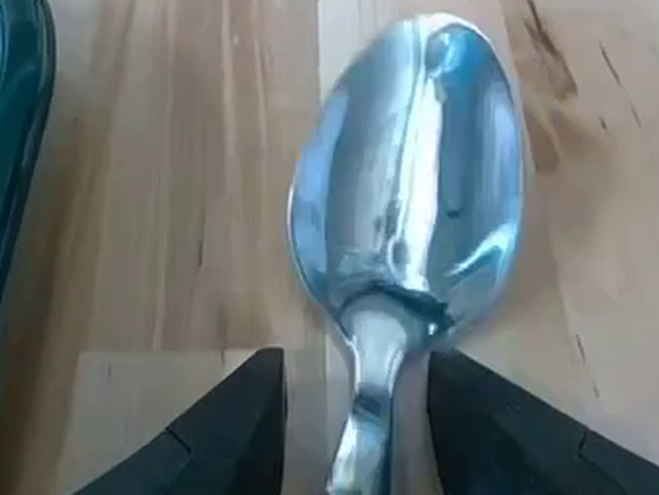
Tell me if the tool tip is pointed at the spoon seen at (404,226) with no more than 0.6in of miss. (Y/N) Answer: N
